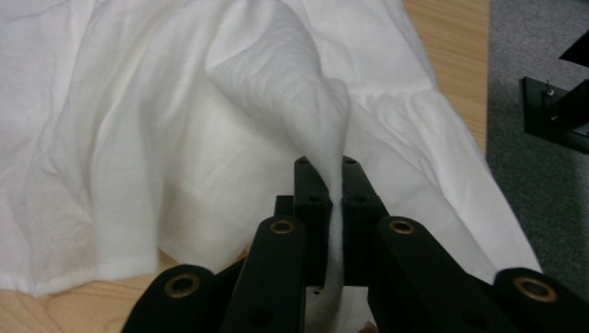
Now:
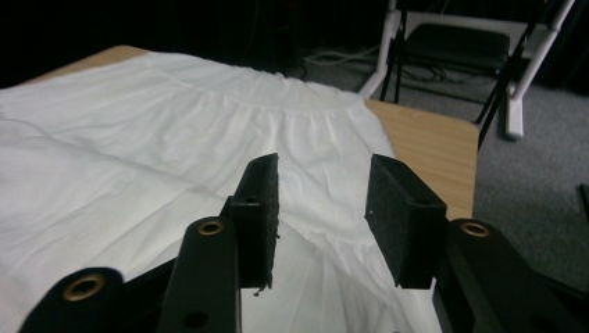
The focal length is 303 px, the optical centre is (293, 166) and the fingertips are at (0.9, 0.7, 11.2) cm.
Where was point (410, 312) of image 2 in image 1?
[439, 177]
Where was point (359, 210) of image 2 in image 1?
[358, 51]
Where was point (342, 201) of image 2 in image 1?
[332, 38]
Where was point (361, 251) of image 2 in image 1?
[368, 102]
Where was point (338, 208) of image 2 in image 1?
[328, 49]
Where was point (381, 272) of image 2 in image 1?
[397, 125]
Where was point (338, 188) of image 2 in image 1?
[325, 23]
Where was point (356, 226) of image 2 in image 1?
[357, 73]
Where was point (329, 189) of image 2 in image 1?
[312, 23]
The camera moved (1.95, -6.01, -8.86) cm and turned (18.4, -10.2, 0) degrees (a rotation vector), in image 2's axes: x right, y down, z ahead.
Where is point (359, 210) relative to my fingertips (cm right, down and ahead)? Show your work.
In image 1: (358, 51)
Lens distortion: small
Corrected for the turn = (358, 51) rotated by (-18.4, 10.2, 0) degrees = (411, 150)
Shift in y = 150 - 210 = -60 px
Pixels from centre = 150 - 166 = -16 px
Depth = (focal length * move down - pixels from centre * move ahead) / shift = (303 * (-6.01) - (-16) * (-8.86)) / (-60) = (-1821.03 - 141.76) / (-60) = -1962.79 / (-60) = 32.7 cm
Right of the camera = (x - centre x) * depth / focal length = (359 - 293) * 32.7 / 303 = 7.1 cm
Down from the camera = (y - centre y) * depth / focal length = (210 - 166) * 32.7 / 303 = 4.7 cm
From the fingertips = (right, down, depth) - fingertips = (7.1, 4.7, 32.7) - (0.9, 0.7, 11.2) = (6.2, 4.0, 21.5) cm
If I closed now, would that point be between the fingertips? no
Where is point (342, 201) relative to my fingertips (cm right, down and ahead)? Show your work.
In image 1: (332, 38)
Lens distortion: small
Corrected for the turn = (332, 38) rotated by (-18.4, 10.2, 0) degrees = (384, 140)
Shift in y = 140 - 201 = -61 px
Pixels from centre = 140 - 166 = -26 px
Depth = (focal length * move down - pixels from centre * move ahead) / shift = (303 * (-6.01) - (-26) * (-8.86)) / (-61) = (-1821.03 - 230.36) / (-61) = -2051.39 / (-61) = 33.6 cm
Right of the camera = (x - centre x) * depth / focal length = (342 - 293) * 33.6 / 303 = 5.4 cm
Down from the camera = (y - centre y) * depth / focal length = (201 - 166) * 33.6 / 303 = 3.9 cm
From the fingertips = (right, down, depth) - fingertips = (5.4, 3.9, 33.6) - (0.9, 0.7, 11.2) = (4.5, 3.2, 22.4) cm
If I closed now, would that point be between the fingertips? no
